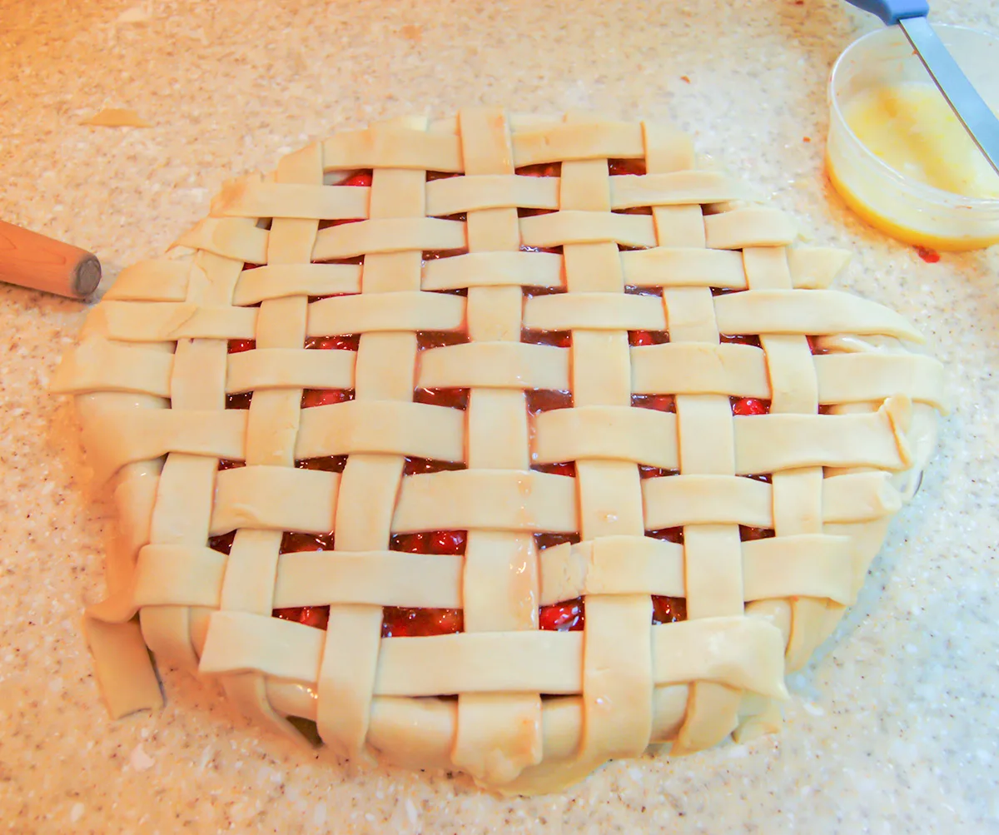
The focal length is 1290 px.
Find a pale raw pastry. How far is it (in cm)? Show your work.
Pixel: (493, 450)
Opposite edges: (91, 456), (930, 433)
Apparent size = √((930 − 91)² + (456 − 433)²) = 839 px
Actual size ≈ 28.0 cm
Distance = focal length × actual size / apparent size = 1290 × 28.0 / 839 = 43.1 cm
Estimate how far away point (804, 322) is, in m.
0.455
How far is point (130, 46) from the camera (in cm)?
61.1
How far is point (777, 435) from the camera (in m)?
0.430
